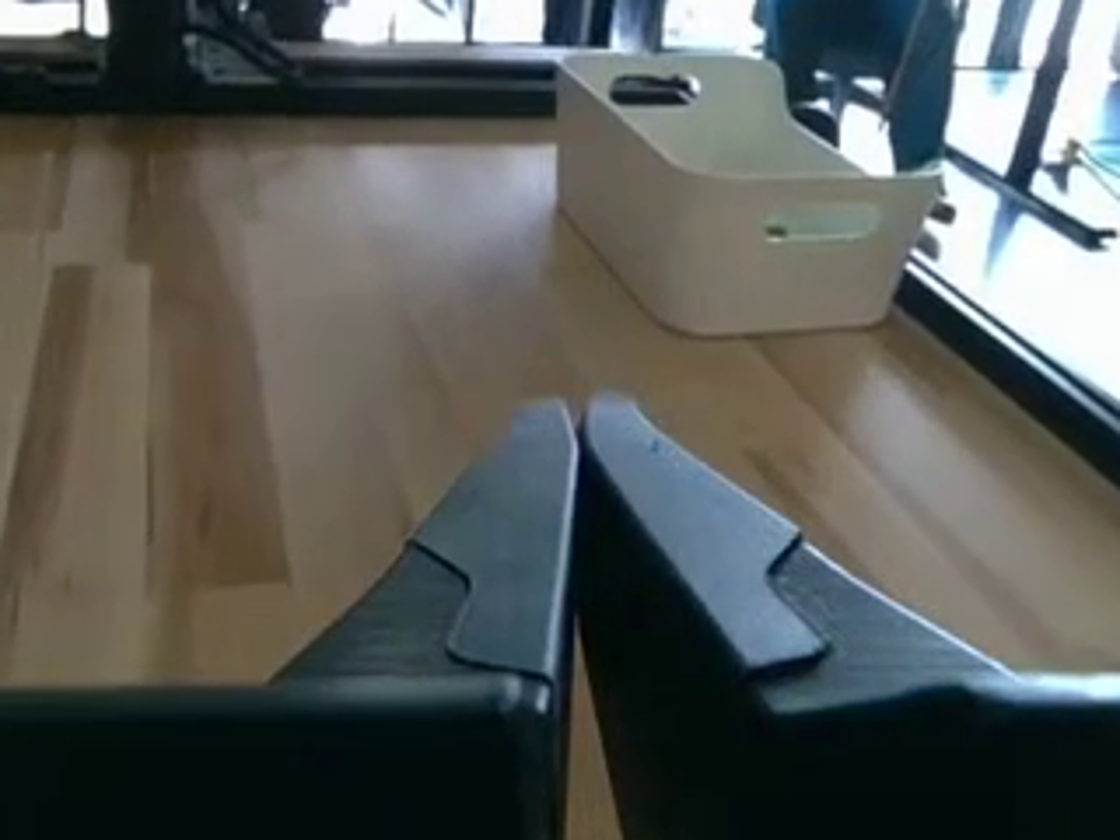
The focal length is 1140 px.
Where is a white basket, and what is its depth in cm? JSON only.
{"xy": [754, 236], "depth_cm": 50.0}
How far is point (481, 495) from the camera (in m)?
0.081
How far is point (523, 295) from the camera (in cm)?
54.3
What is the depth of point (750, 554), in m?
0.072
